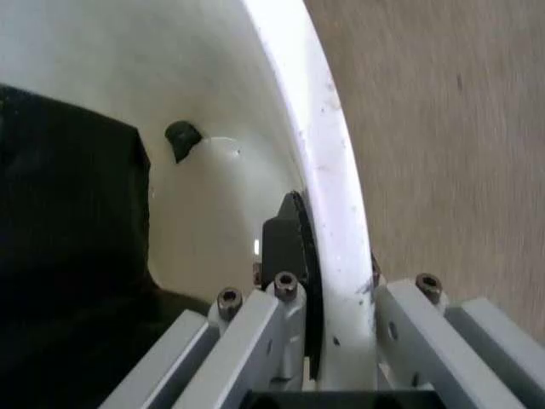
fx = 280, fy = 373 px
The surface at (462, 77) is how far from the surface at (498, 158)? About 9.3 cm.
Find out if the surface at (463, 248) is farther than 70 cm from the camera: No.
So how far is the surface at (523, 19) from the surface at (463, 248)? About 23.7 cm.
